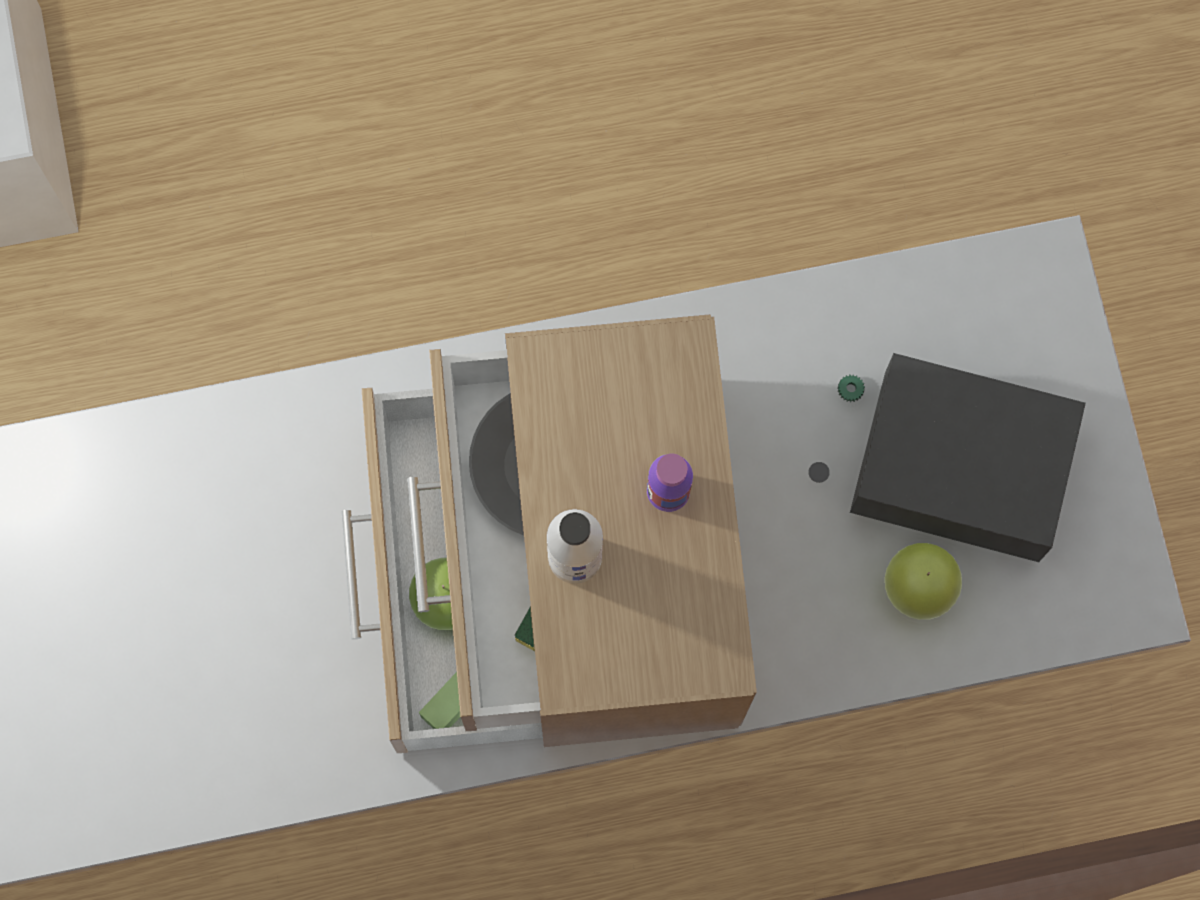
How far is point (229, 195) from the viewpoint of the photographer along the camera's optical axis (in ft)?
12.669

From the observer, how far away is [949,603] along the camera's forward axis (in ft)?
9.226

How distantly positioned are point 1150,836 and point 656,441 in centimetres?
67.4

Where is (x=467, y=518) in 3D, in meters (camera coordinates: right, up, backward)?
(-0.140, -0.072, -2.751)

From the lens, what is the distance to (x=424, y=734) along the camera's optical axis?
2.729 metres

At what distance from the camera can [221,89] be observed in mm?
3900

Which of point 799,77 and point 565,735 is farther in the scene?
point 799,77

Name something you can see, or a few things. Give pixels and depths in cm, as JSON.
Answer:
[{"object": "bottle", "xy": [574, 546], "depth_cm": 248.9}]

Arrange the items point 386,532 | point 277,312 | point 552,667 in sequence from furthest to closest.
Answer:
point 277,312, point 386,532, point 552,667

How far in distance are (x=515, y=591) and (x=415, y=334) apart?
114.1 cm

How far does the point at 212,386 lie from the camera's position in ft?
9.580

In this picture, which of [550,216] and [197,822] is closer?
[197,822]

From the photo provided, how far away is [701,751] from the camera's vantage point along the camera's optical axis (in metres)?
3.675

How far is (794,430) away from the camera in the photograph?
2.914 metres

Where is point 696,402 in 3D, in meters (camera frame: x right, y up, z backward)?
(0.098, 0.048, -2.655)

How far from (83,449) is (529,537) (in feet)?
1.916

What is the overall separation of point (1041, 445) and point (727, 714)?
0.459m

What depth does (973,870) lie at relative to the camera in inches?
87.77
